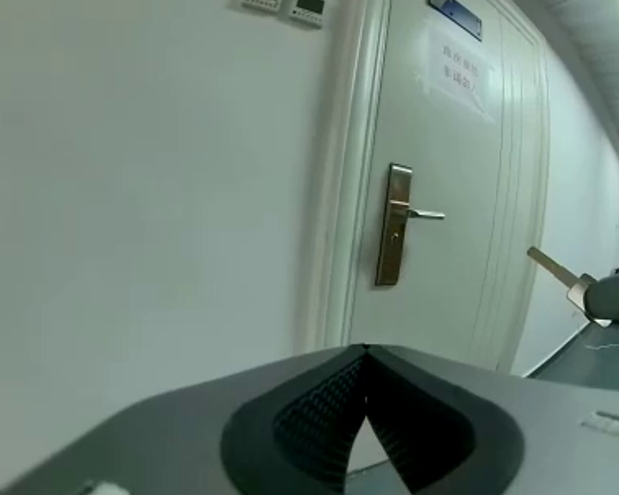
Query: What's the distance from my viewpoint to the spot at pixel (352, 254)?
Result: about 593mm
Query: what is distance of the spot at pixel (343, 356) to the camera
Result: about 98mm
Query: Is the spot at pixel (424, 135) more than 370mm from where the picture was taken?
Result: yes
